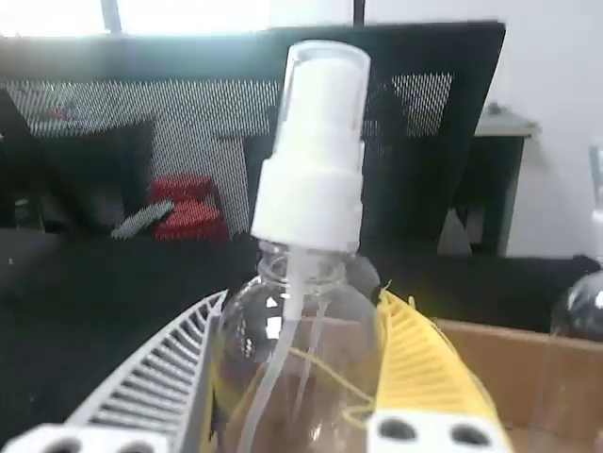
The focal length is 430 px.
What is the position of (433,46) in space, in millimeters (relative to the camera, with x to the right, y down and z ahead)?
(112, -137, 339)

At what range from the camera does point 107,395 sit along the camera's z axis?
82mm

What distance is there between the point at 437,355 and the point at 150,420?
0.202 feet

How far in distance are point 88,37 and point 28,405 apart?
27.5cm

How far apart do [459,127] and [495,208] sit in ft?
4.874

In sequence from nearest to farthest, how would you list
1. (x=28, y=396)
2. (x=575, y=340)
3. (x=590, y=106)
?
(x=575, y=340) → (x=28, y=396) → (x=590, y=106)

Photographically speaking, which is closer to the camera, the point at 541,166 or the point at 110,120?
the point at 110,120

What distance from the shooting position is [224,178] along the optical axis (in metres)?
0.453

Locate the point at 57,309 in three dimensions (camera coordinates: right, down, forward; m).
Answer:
(-0.190, 0.071, 0.349)

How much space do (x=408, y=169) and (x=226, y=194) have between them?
19.3 centimetres

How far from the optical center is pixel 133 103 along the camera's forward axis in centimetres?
39.1

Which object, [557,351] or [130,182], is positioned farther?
[130,182]

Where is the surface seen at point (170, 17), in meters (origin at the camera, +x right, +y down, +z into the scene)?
(-0.609, -1.020, 2.161)

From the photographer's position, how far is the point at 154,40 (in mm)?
345

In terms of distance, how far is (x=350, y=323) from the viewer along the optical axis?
0.099 metres

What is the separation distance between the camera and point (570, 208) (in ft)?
5.511

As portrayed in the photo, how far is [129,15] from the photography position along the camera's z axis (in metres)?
2.205

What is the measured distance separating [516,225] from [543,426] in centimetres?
182.7

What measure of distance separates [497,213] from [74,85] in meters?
1.686

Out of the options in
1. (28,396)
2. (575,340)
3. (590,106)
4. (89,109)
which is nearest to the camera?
(575,340)

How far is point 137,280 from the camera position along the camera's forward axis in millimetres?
393

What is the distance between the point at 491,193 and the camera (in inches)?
66.97

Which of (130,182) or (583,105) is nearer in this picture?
(130,182)
